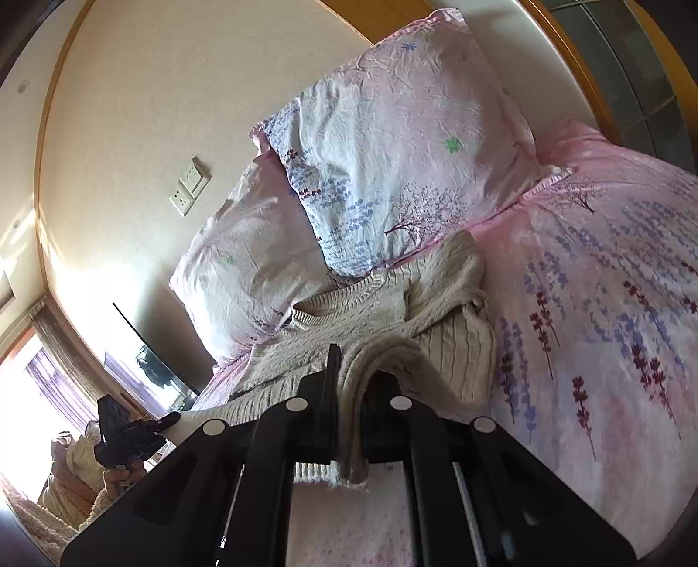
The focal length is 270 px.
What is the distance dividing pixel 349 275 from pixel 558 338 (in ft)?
1.372

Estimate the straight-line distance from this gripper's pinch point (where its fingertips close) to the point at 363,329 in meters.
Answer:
0.225

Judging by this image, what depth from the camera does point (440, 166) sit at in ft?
1.147

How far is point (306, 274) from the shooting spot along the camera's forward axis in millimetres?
543

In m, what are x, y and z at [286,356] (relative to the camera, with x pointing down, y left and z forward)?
(0.129, 0.109, 0.452)

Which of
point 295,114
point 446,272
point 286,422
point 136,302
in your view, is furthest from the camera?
point 136,302

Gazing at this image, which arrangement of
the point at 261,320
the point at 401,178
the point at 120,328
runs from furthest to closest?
1. the point at 120,328
2. the point at 261,320
3. the point at 401,178

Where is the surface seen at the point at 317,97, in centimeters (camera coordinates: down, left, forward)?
(-34.1, 5.7, 40.5)

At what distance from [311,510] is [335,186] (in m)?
0.462

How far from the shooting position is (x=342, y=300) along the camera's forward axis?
0.523 m

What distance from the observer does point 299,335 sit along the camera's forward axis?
51.9 cm

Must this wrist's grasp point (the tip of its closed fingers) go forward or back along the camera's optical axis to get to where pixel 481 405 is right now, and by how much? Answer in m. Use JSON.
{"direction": "forward", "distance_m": 0.037}

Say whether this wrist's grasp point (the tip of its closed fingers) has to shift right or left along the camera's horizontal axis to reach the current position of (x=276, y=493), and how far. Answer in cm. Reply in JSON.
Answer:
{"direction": "left", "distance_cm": 1.7}

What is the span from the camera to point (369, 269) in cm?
50.4

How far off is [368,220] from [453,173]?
160mm

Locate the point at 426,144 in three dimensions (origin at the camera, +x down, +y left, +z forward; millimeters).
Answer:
(-204, -115, 345)

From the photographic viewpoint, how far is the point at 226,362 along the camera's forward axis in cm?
72.1

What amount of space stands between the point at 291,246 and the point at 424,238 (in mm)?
265

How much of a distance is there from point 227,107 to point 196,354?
38.32 inches

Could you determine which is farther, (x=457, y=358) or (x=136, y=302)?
(x=136, y=302)

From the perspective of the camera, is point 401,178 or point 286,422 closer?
point 286,422

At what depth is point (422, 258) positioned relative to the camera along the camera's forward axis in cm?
41.1

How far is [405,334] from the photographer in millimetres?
286

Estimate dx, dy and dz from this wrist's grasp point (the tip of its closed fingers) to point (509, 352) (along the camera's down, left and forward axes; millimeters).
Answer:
(20, -133, 61)

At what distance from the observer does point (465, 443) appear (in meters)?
0.064

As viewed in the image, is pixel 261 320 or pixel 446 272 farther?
pixel 261 320

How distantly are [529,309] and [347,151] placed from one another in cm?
36.1
